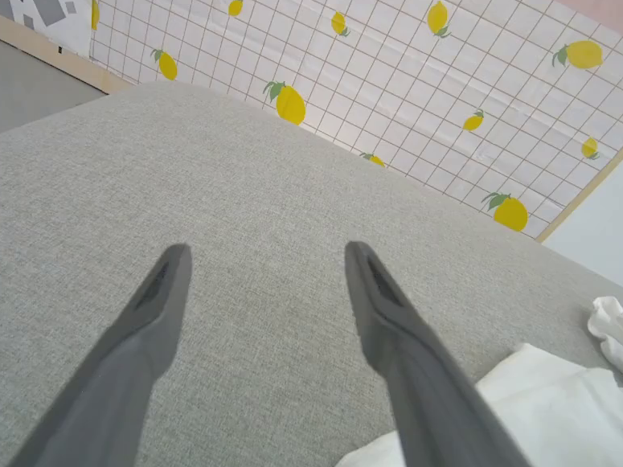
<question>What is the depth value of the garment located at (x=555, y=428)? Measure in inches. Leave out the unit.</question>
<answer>8.3</answer>
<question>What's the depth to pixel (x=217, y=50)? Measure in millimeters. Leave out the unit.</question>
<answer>921</answer>
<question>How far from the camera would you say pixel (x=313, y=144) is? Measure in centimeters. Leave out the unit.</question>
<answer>44.0</answer>
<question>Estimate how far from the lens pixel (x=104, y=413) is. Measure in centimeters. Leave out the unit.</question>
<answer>6.5</answer>
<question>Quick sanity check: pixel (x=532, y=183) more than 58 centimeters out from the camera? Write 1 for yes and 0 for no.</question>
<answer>1</answer>
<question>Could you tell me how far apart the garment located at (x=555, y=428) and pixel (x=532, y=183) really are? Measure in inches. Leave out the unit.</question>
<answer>33.4</answer>
